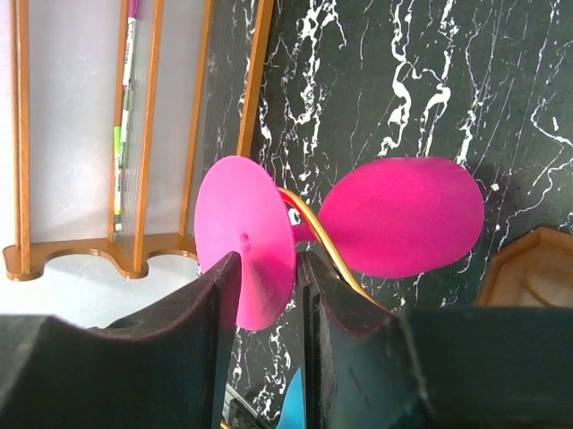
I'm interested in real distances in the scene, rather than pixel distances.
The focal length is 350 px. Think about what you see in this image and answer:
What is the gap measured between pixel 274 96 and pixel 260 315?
0.428 meters

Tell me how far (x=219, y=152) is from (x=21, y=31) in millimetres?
307

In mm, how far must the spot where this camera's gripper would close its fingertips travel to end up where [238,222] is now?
20

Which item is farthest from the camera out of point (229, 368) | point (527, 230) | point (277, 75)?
point (229, 368)

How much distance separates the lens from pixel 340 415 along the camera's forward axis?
6.9 centimetres

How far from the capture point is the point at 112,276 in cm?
65.8

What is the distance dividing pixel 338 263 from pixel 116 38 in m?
0.584

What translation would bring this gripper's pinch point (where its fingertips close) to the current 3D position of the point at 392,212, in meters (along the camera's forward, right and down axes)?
(0.041, 0.065, -0.020)

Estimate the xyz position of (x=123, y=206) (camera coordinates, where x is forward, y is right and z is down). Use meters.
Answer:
(0.582, -0.272, -0.018)

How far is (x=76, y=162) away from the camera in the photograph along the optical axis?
563 millimetres

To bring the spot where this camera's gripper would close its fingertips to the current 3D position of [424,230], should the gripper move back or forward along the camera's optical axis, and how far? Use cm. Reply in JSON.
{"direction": "forward", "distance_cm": 4.8}

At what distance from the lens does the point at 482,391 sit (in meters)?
0.030

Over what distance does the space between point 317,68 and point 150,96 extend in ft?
0.736

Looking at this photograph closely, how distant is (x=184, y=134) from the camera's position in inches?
26.00

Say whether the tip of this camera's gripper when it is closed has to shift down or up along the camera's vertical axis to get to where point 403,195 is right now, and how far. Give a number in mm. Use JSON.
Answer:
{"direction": "up", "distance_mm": 29}

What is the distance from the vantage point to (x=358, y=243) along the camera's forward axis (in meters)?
0.192

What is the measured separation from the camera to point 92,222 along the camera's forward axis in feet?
1.988

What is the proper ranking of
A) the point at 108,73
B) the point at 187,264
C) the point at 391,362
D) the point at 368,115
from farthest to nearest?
1. the point at 187,264
2. the point at 108,73
3. the point at 368,115
4. the point at 391,362

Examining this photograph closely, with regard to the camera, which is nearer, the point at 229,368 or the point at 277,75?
the point at 277,75

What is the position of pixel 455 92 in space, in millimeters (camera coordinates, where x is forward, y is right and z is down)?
(332, 160, -119)

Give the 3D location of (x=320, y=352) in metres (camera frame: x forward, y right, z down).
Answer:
(0.085, 0.008, 0.033)

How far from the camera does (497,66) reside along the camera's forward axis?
11.98 inches

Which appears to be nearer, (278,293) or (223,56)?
(278,293)

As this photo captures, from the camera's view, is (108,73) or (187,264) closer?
(108,73)

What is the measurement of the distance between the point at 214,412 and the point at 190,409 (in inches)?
1.12

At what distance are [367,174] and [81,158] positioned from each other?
530 millimetres

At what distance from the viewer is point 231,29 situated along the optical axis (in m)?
0.576
